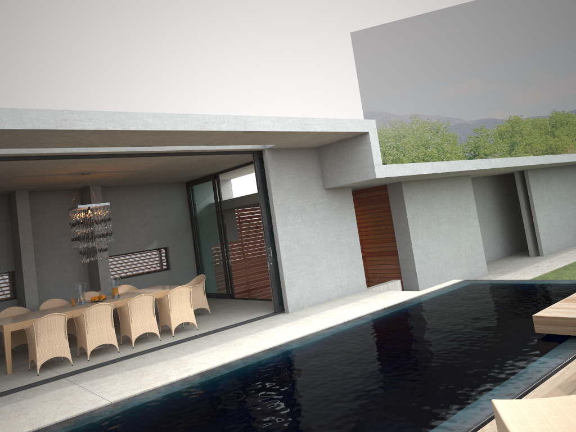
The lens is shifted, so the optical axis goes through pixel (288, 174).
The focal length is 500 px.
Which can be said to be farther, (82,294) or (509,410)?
(82,294)

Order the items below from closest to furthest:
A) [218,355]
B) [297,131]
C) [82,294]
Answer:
1. [218,355]
2. [297,131]
3. [82,294]

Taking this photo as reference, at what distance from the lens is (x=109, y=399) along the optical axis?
588 centimetres

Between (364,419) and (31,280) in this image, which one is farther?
(31,280)

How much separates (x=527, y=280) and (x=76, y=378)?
26.4 ft

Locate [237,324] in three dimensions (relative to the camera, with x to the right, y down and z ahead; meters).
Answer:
(-0.93, 2.76, 9.16)

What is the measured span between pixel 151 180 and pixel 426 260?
23.9ft

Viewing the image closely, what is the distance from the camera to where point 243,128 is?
308 inches

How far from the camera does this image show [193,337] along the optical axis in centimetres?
854

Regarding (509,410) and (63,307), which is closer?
(509,410)

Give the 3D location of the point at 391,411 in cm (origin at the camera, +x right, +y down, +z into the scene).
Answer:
(91, 208, 437)

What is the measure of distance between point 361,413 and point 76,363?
17.6ft

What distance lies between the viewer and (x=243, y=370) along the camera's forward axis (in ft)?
20.5

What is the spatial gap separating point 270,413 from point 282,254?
511cm

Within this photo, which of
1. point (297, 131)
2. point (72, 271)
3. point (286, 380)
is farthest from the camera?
point (72, 271)

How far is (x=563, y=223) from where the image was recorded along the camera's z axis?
18253 millimetres

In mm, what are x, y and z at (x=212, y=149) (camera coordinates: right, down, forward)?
(-1400, -451, 9195)

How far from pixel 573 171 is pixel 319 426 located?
1897cm

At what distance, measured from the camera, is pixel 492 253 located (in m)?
17.6

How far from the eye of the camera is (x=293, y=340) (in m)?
7.53

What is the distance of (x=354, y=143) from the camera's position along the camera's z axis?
33.0 feet

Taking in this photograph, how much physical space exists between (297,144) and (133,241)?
555 centimetres

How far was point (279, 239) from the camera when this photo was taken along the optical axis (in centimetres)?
981
